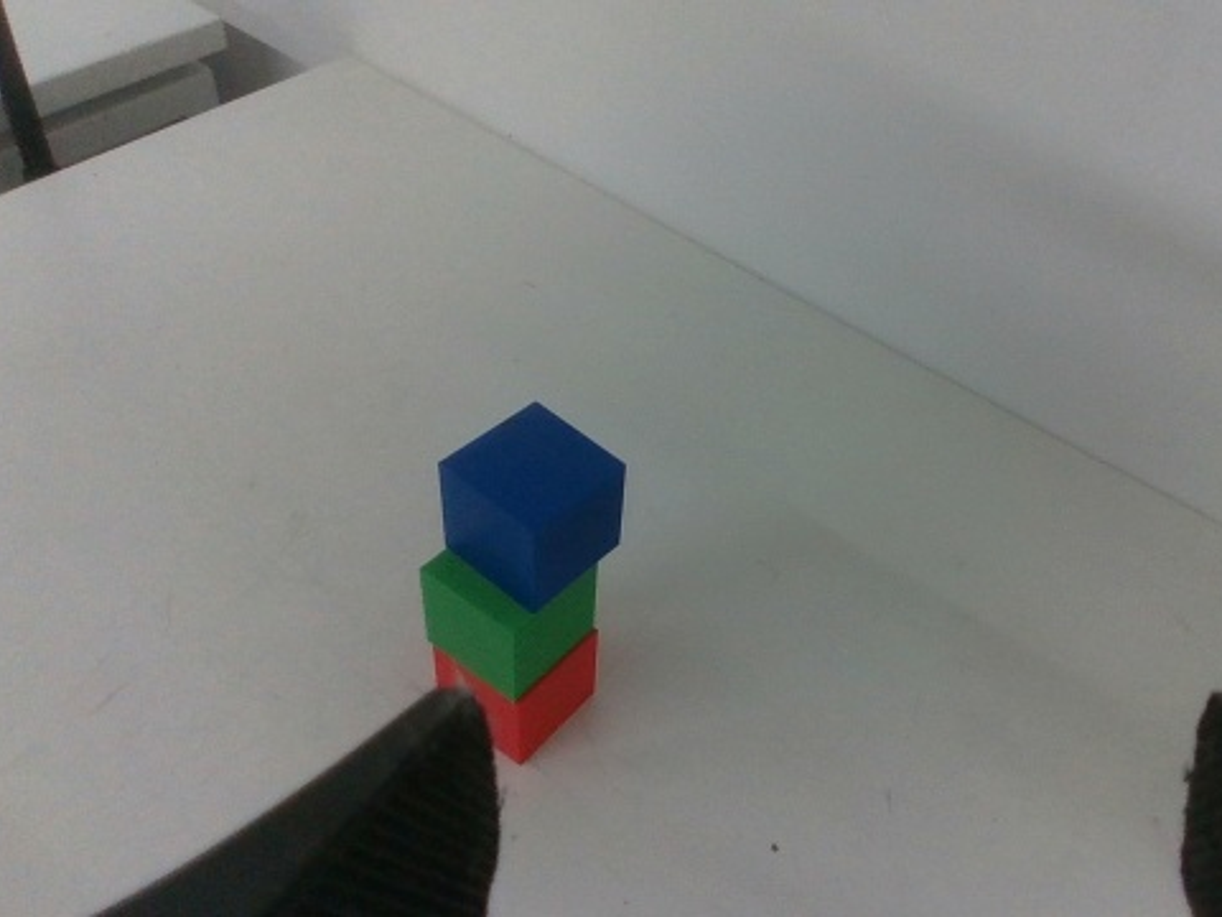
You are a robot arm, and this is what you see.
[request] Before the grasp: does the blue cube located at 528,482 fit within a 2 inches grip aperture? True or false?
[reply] False.
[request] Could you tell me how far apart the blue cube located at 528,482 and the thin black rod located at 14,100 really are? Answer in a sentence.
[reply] The distance is about 24 inches.
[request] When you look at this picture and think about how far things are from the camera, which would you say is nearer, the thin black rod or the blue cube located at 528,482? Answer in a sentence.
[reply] The nearer one is the blue cube.
